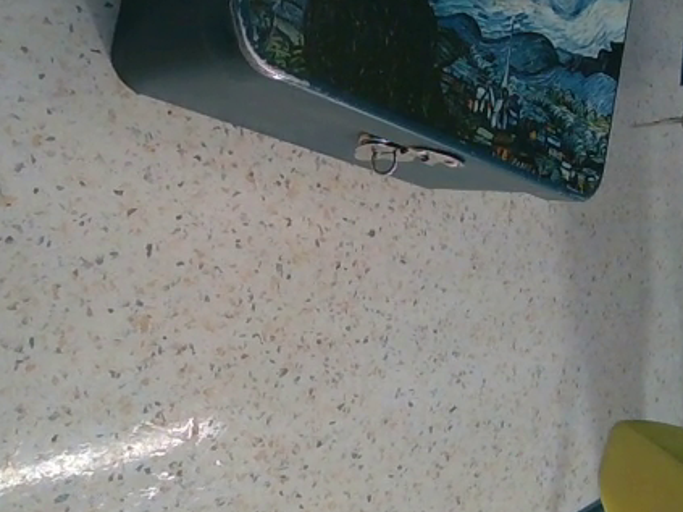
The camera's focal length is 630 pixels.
Prompt: What depth would a depth sensor at the camera report for the surface at 383,256? (Unit: metres)
Response: around 0.280 m

Prompt: What depth would a depth sensor at the camera report for the surface at 223,67? (Unit: metres)
Response: around 0.142 m

Prompt: What depth would a depth sensor at the camera report for the surface at 223,499? (Unit: metres)
Response: around 0.236 m

Prompt: What depth would a depth sensor at the camera report for the surface at 202,495? (Unit: metres)
Response: around 0.229 m

Prompt: What depth would a depth sensor at the camera report for the surface at 504,33? (Unit: metres)
Response: around 0.196 m

Prompt: What depth would a depth sensor at the camera report for the surface at 105,167? (Unit: metres)
Response: around 0.189 m

Prompt: Could you work out the distance between the surface at 504,33 and the surface at 383,256? (Unit: metres)
Response: around 0.113 m

